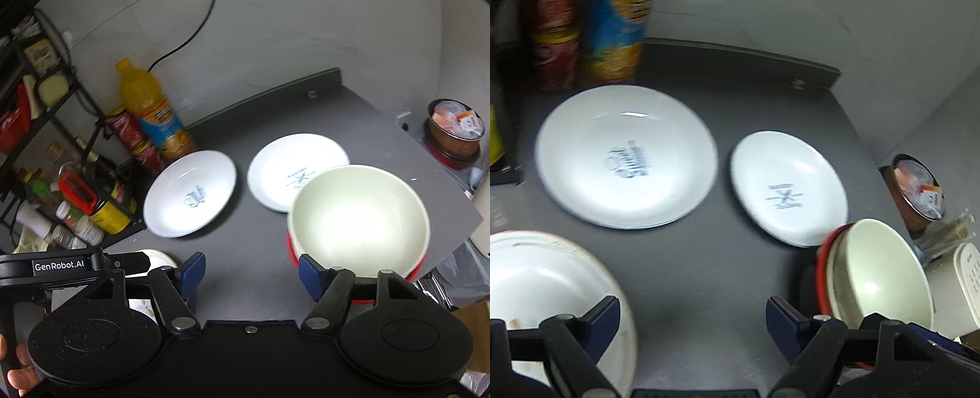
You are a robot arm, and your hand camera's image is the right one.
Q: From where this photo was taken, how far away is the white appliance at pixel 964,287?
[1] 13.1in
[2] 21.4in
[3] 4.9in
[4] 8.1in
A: 2
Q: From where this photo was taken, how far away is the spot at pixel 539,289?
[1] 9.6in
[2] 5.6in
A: 1
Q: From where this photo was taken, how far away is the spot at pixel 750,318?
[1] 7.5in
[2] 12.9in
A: 2
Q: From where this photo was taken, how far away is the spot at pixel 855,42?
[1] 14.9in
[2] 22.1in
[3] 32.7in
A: 2
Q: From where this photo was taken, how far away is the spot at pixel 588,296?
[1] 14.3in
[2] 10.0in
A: 2
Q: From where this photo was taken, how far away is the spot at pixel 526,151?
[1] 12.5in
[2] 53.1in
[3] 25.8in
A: 1
